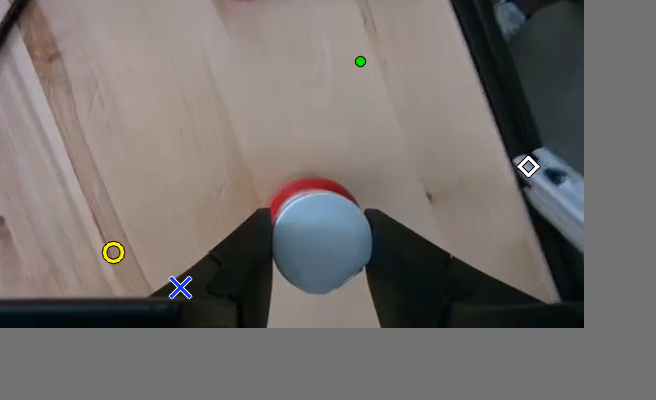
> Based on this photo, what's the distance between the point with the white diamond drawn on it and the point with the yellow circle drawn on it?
The estimated distance from the point with the yellow circle drawn on it to the point with the white diamond drawn on it is 24.0 cm.
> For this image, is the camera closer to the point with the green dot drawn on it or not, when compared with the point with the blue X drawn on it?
No.
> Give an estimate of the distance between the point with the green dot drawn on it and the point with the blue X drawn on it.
Between the point with the green dot drawn on it and the point with the blue X drawn on it, the distance is 17.4 cm.
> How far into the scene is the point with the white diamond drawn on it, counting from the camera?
Seen from the camera, the point with the white diamond drawn on it lies at a depth of 20.8 cm.
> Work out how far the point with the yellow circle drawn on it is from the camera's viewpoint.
The point with the yellow circle drawn on it sits 18.9 cm from the camera.
